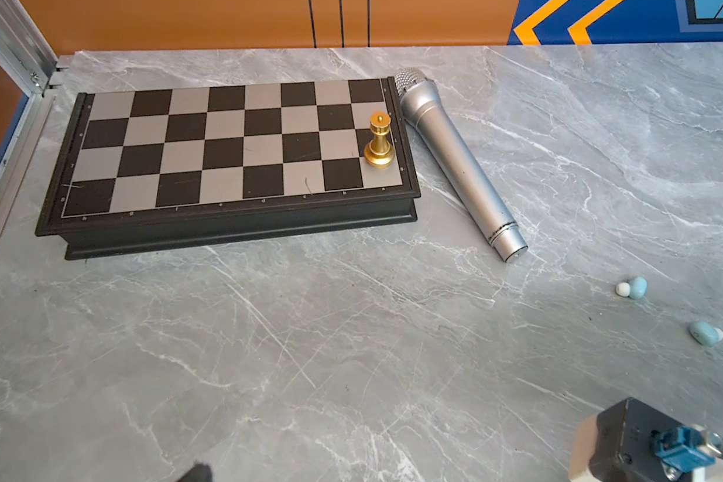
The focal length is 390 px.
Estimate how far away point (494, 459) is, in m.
0.297
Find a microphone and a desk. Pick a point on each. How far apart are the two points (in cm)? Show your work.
Microphone: pixel (453, 160), depth ≈ 39.7 cm
Desk: pixel (347, 372), depth ≈ 31.9 cm
Difference across the image ≈ 20.3 cm
Depth difference = 39.7 − 31.9 = 7.8 cm
Total distance = √(difference across the image² + depth difference²) = √(20.3² + 7.8²) = 21.7 cm
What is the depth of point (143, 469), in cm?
27.7
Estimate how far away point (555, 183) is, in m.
0.434
